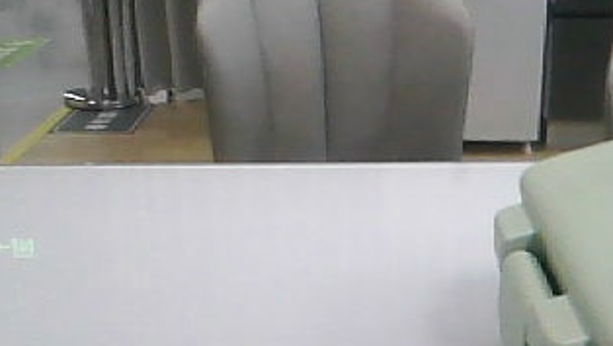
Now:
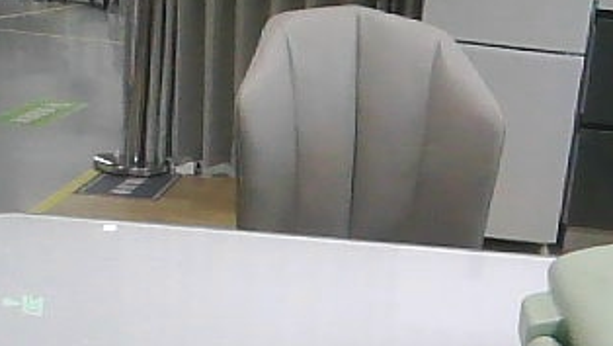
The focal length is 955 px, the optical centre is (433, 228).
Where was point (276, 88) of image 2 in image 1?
[234, 9]
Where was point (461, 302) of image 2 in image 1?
[439, 217]
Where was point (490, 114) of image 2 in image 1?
[457, 15]
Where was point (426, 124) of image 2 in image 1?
[393, 32]
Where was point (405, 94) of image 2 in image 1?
[368, 3]
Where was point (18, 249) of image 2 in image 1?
out of view
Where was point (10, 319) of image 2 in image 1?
out of view
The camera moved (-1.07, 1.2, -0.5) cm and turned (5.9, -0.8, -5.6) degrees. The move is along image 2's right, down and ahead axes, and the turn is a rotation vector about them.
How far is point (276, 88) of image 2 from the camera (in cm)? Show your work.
Match in image 1: (234, 9)
Lens distortion: small
Corrected for the turn = (234, 9) rotated by (-5.9, 0.8, 5.6) degrees = (269, 94)
Disparity in x = 269 - 276 = -7 px, too small to triangulate
Estimated depth ~ 164.4 cm
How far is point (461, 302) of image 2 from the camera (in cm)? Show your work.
Match in image 1: (439, 217)
Lens distortion: small
Corrected for the turn = (439, 217) rotated by (-5.9, 0.8, 5.6) degrees = (449, 317)
Disparity in y = 317 - 302 = 15 px
Pixels from centre = 317 - 228 = 89 px
Depth = (focal length * move down - pixels from centre * move ahead) / disparity = (955 * 1.2 - 89 * (-0.5)) / 15 = (1146 - (-44.5)) / 15 = 1190.5 / 15 = 79.4 cm
